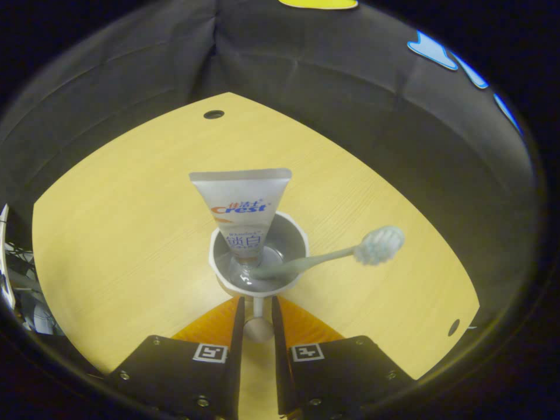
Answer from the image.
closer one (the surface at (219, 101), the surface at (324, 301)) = surface at (324, 301)
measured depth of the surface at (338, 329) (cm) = 19.8
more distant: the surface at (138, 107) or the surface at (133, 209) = surface at (138, 107)
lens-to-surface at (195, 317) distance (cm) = 18.0
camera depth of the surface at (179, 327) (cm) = 16.6
